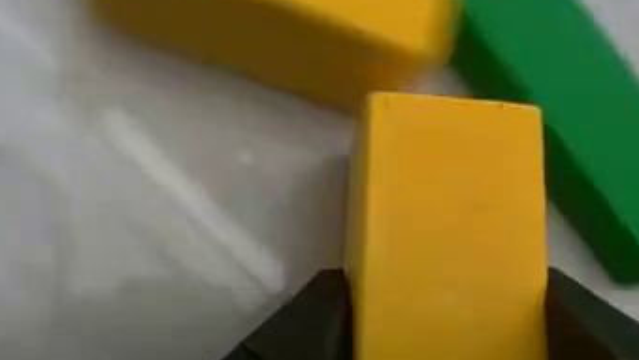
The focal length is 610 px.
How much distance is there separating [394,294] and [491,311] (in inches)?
0.54

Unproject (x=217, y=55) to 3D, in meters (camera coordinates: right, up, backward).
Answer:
(-0.018, 0.023, -0.116)

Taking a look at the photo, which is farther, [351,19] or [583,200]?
[583,200]

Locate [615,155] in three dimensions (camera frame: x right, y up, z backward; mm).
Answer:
(60, 5, -120)

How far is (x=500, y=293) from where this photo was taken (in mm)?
85

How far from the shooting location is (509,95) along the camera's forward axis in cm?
12.4

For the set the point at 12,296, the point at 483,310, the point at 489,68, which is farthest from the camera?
the point at 489,68

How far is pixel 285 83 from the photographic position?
0.12m

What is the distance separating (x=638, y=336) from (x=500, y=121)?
0.04 metres

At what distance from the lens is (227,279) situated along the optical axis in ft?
0.37

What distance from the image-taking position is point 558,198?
0.424 ft

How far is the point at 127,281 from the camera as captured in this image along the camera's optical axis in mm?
109

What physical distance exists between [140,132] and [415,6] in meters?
0.06

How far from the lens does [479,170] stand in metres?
0.09

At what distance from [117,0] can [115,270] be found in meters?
0.05

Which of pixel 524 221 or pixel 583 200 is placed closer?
pixel 524 221

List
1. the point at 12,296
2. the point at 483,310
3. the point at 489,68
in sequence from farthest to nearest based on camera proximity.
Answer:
the point at 489,68
the point at 12,296
the point at 483,310

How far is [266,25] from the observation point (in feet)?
0.34

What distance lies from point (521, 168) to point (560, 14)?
0.05 meters

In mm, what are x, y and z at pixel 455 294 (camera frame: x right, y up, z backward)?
(19, -16, -85)

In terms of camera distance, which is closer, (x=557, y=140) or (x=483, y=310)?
(x=483, y=310)

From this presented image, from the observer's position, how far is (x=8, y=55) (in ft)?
0.38

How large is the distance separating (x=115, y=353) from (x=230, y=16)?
0.06m
